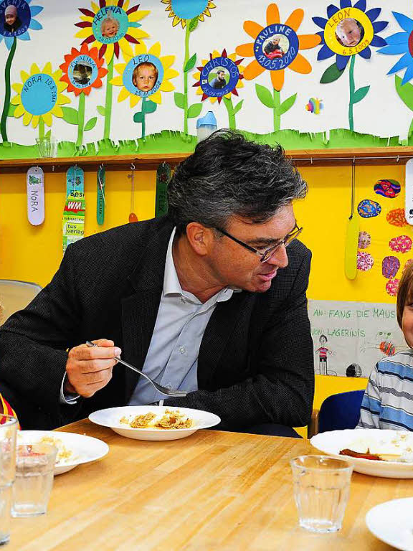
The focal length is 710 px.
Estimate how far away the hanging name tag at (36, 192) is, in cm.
345.3
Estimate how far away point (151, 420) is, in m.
1.480
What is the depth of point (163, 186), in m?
3.150
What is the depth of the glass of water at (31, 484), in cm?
93.8
